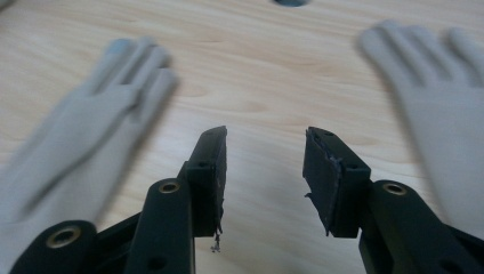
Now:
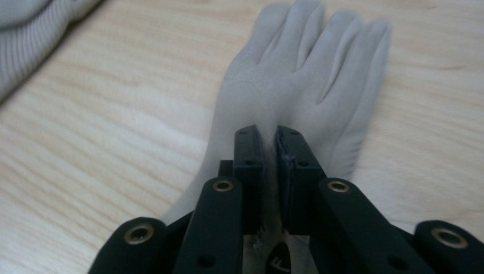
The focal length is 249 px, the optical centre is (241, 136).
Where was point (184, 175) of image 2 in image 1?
out of view
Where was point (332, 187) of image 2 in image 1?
on the gripper
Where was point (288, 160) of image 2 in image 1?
on the gripper
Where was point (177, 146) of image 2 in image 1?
out of view
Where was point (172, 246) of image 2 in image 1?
on the gripper
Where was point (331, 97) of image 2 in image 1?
hidden
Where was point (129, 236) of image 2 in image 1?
on the gripper
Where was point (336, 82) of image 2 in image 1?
hidden
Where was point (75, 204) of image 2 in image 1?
out of view
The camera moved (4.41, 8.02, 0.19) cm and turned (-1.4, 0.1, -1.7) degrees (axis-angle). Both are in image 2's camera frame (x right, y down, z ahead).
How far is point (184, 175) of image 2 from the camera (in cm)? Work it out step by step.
In image 1: out of view, so can't triangulate
Depth by eye ≈ 12.3 cm
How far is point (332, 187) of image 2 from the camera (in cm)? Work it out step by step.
In image 1: it moves with the camera, so can't triangulate
Depth by eye ≈ 7.0 cm
